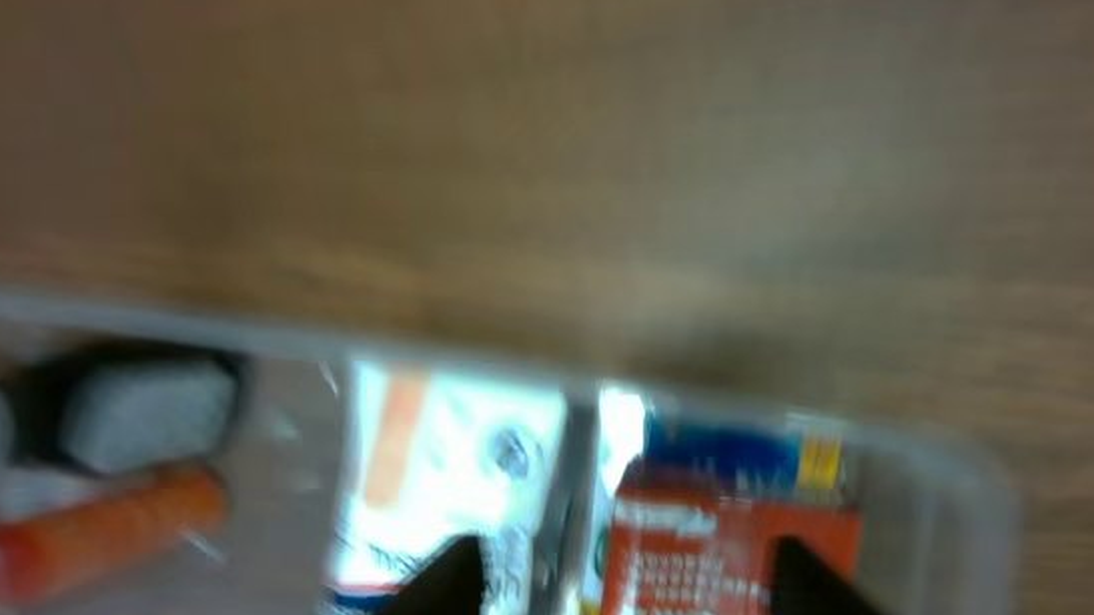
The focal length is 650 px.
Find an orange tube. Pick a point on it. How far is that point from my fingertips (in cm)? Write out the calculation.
Where the fingertips would meet: pixel (615, 572), depth ≈ 9.5 cm
Orange tube: pixel (55, 549), depth ≈ 22.4 cm
Ahead = object depth − fingertip depth = 22.4 − 9.5 = 12.9 cm
Right of the fingertips ≈ -19.6 cm
Down from the fingertips ≈ 4.1 cm
Distance = √(ahead² + right² + down²) = √(12.9² + (-19.6)² + 4.1²) = 23.8 cm
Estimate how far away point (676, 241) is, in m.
0.255
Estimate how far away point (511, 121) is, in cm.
26.5
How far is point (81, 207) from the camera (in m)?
0.302
